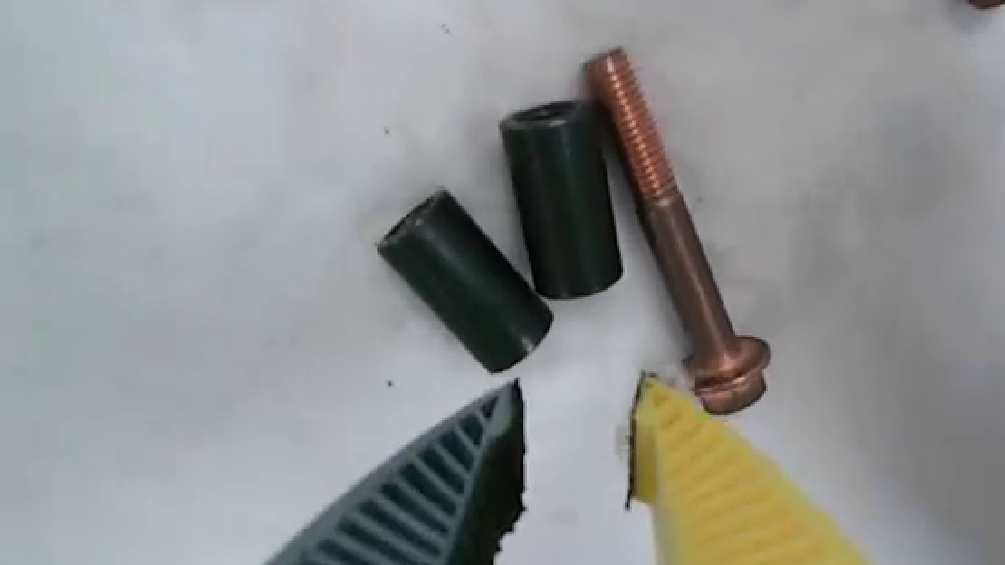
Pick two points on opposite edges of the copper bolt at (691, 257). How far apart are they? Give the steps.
Physical size ≈ 7.8 cm
Edges: (617, 49), (745, 408)
Apparent size = √((745 − 617)² + (408 − 49)²) = 381 px
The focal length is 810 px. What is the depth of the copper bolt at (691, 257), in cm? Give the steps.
Depth = focal length × physical size ÷ apparent size = 810 × 7.8 ÷ 381 = 16.6 cm
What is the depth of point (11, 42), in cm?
16.1
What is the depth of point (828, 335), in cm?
17.7
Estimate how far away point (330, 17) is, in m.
0.16
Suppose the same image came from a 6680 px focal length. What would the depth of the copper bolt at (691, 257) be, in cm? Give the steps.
Depth = focal length × physical size ÷ apparent size = 6680 × 7.8 ÷ 381 = 136.8 cm
